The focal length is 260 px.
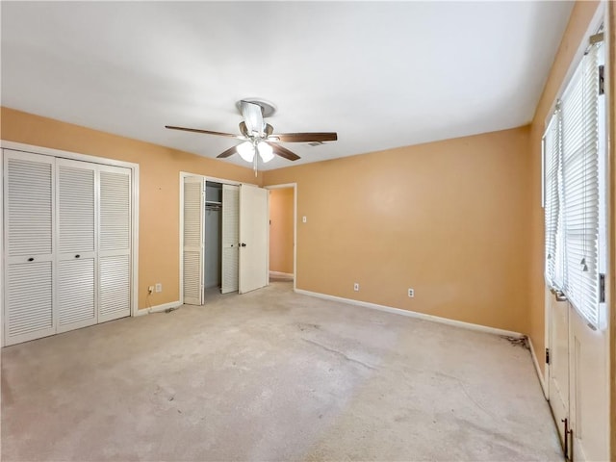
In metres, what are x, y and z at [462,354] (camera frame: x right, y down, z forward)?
(1.49, 1.19, 2.46)

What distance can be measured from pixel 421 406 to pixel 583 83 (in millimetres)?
1989

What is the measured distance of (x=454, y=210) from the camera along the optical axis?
3.21 metres

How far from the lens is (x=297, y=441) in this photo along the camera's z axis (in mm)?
1474

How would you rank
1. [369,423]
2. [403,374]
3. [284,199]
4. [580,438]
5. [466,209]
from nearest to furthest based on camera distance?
[580,438] → [369,423] → [403,374] → [466,209] → [284,199]

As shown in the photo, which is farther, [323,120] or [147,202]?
[147,202]

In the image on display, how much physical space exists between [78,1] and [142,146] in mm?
2401

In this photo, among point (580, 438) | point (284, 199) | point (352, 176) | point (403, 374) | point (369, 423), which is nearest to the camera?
point (580, 438)

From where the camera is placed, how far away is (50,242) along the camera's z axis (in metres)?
2.80

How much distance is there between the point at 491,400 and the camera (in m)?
1.80

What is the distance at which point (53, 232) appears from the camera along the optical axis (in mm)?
2816

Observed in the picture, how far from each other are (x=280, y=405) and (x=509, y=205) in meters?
3.09

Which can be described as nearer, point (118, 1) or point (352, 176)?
point (118, 1)

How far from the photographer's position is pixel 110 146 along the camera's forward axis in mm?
3180

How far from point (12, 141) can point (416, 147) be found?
4.52 m

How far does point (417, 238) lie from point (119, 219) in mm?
3947

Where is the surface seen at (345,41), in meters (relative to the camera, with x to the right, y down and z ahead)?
(0.23, -1.15, 1.56)

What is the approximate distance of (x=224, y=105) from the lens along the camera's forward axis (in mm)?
2381

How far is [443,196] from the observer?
329cm

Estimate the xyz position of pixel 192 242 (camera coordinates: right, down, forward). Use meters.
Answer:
(-1.82, 0.17, 4.02)

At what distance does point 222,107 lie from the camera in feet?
7.95

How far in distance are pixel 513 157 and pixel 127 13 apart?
3609mm
